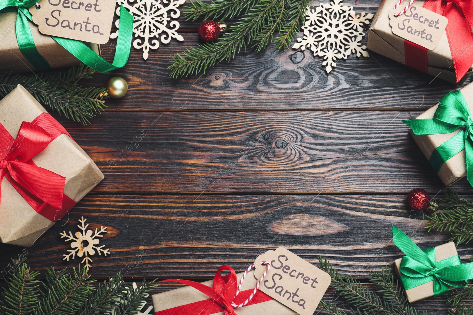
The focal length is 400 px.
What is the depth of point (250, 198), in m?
0.47
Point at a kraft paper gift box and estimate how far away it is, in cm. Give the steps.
Location: (429, 285)
Edges: (407, 299), (453, 241)
Apparent size = √((453 − 407)² + (299 − 241)²) = 74 px
True size ≈ 8.0 cm
Depth = focal length × true size ÷ apparent size = 400 × 8.0 ÷ 74 = 43.2 cm
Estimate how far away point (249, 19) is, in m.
0.47
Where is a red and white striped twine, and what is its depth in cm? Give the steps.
Location: (255, 288)
Edges: (233, 308), (266, 262)
Apparent size = √((266 − 233)² + (308 − 262)²) = 57 px
True size ≈ 5.7 cm
Depth = focal length × true size ÷ apparent size = 400 × 5.7 ÷ 57 = 40.0 cm
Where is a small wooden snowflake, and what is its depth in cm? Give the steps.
Location: (84, 243)
Edges: (64, 254), (106, 232)
Apparent size = √((106 − 64)² + (254 − 232)²) = 47 px
True size ≈ 5.6 cm
Depth = focal length × true size ÷ apparent size = 400 × 5.6 ÷ 47 = 47.7 cm
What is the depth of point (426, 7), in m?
0.45
